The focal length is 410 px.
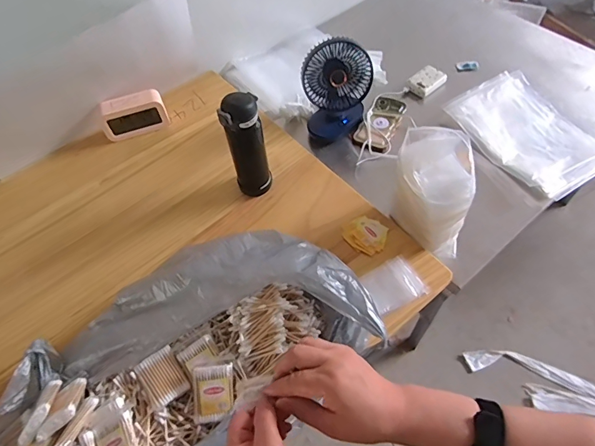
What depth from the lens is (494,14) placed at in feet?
3.970

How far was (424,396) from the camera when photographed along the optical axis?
0.402 meters

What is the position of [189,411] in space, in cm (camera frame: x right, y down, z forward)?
(-15.2, 26.7, 58.1)

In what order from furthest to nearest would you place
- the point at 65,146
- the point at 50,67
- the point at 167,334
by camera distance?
the point at 65,146
the point at 50,67
the point at 167,334

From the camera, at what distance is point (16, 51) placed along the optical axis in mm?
731

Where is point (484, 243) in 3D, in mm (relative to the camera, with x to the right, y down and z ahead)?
(370, 40, 814)

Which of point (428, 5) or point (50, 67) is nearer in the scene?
point (50, 67)

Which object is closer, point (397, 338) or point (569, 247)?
point (397, 338)

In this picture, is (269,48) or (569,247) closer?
(269,48)

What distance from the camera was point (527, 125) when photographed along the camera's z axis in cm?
94.4

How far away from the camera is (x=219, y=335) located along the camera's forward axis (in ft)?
2.085

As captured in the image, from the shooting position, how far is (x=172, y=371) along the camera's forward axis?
60.3 centimetres

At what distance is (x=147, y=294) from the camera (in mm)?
608

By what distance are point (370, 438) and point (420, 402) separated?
2.31 inches

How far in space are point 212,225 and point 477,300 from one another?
84.3cm

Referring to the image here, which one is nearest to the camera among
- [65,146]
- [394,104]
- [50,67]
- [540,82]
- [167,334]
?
[167,334]

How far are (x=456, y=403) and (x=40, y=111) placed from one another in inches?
34.13

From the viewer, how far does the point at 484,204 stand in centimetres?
87.7

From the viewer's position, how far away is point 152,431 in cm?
57.4

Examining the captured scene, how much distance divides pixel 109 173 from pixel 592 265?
1383 millimetres

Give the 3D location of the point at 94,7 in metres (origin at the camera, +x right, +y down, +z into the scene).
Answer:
(-0.386, -0.411, 0.784)

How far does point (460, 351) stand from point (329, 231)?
2.130 feet

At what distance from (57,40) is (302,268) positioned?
639mm
